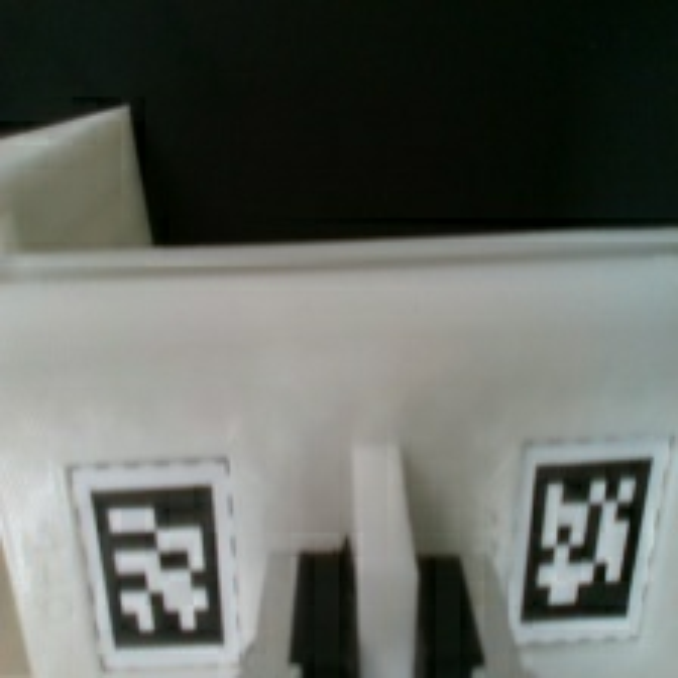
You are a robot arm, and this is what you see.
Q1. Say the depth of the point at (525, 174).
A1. That's 12.1 cm.

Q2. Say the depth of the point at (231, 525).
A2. That's 10.9 cm.

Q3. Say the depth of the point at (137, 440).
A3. That's 10.4 cm.

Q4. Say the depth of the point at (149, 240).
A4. That's 13.0 cm.

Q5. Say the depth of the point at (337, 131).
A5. That's 12.2 cm.

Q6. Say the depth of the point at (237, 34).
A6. That's 11.8 cm.

